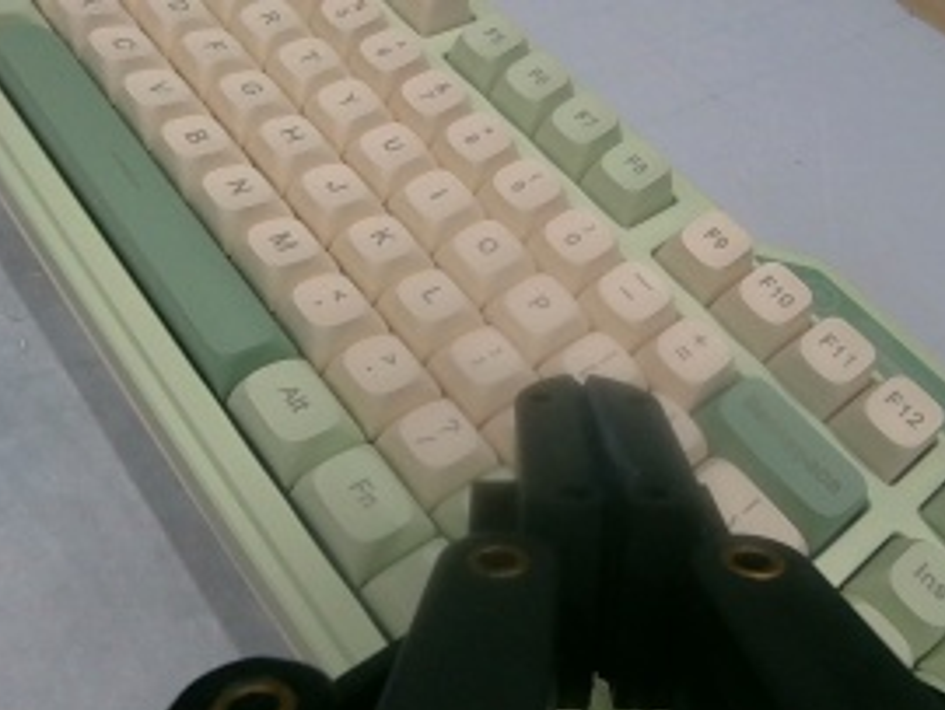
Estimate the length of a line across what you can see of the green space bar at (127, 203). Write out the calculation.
Actual size ≈ 1.7 cm
Edge pixels: (100, 225), (164, 176)
Size in pixels = √((164 − 100)² + (225 − 176)²) = 81 px
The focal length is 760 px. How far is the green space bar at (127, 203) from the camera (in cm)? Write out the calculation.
Depth = focal length × actual size ÷ size in pixels = 760 × 1.7 ÷ 81 = 16.0 cm
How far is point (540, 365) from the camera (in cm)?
16.2
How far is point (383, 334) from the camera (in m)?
0.155
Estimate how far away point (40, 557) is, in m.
0.146
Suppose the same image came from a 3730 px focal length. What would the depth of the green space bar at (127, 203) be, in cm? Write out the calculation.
Depth = focal length × actual size ÷ size in pixels = 3730 × 1.7 ÷ 81 = 78.3 cm
